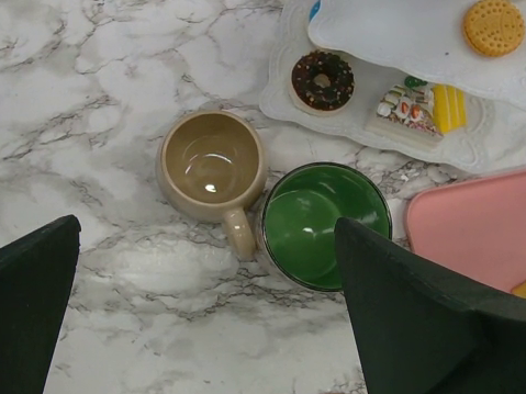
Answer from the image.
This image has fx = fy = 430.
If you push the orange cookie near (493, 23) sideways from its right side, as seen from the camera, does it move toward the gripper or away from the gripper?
toward the gripper
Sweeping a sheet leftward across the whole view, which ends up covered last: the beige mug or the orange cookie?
the beige mug
